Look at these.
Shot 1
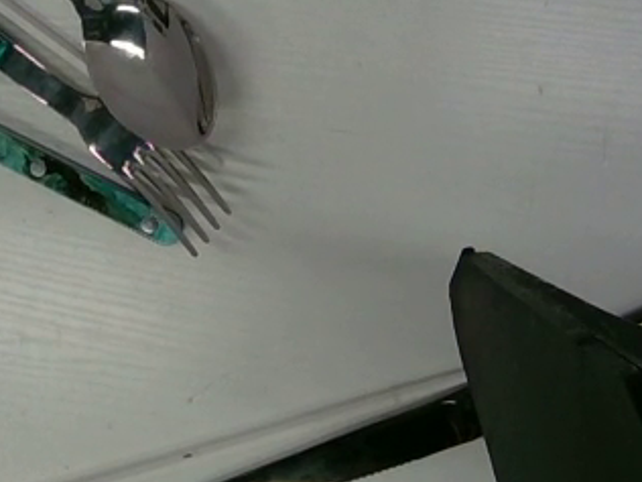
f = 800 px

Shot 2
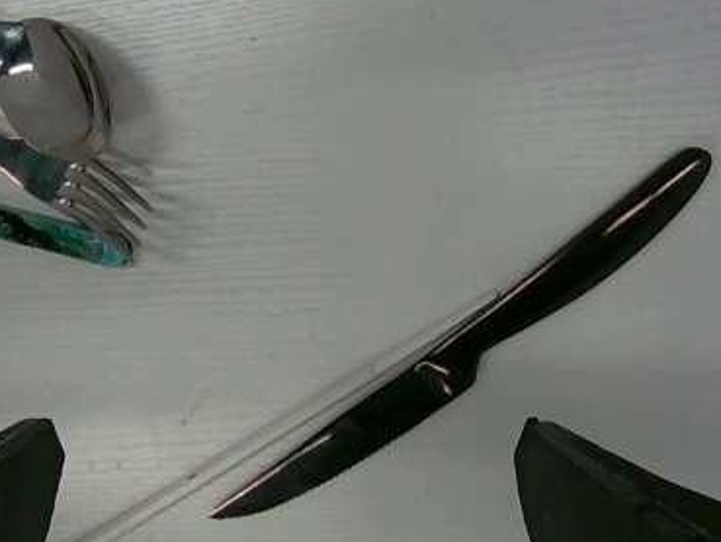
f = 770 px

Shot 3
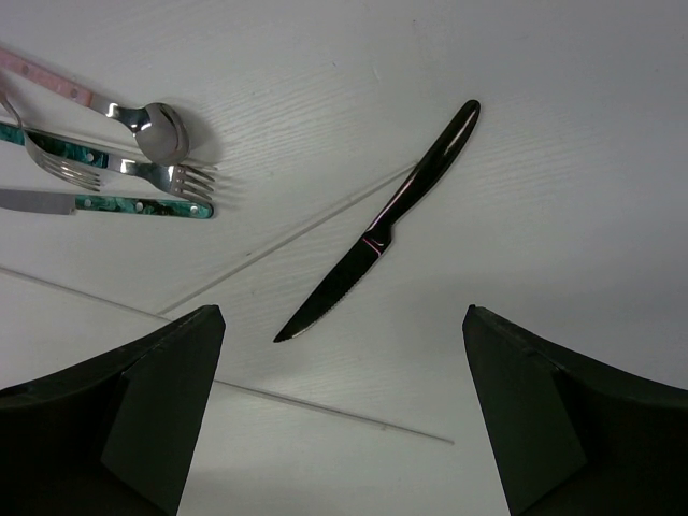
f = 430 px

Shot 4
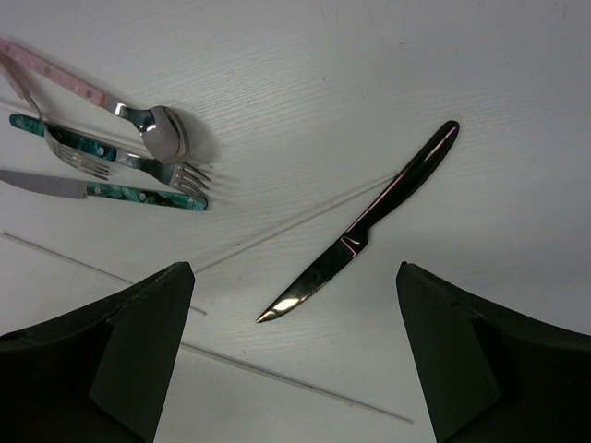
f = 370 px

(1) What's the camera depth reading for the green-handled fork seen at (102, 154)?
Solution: about 30.7 centimeters
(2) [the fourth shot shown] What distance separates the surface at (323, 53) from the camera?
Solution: about 25.7 centimeters
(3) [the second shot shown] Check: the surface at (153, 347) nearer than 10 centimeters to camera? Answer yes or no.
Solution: no
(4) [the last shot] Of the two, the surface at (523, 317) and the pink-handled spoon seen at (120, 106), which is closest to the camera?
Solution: the surface at (523, 317)
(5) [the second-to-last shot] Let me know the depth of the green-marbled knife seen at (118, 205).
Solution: about 32.2 centimeters
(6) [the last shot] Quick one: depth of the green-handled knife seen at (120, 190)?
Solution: about 31.3 centimeters
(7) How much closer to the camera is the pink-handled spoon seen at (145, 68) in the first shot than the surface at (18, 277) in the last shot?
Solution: 11.9 centimeters
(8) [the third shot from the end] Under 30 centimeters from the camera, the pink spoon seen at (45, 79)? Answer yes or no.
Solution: yes
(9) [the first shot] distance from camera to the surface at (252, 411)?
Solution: about 31.6 centimeters
